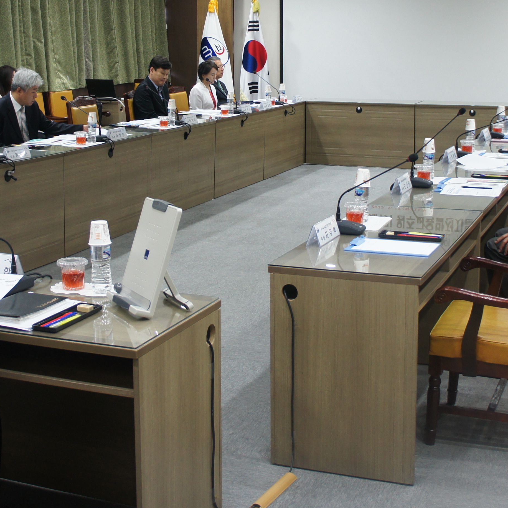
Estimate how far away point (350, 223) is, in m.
3.91
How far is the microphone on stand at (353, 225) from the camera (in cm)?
397.1
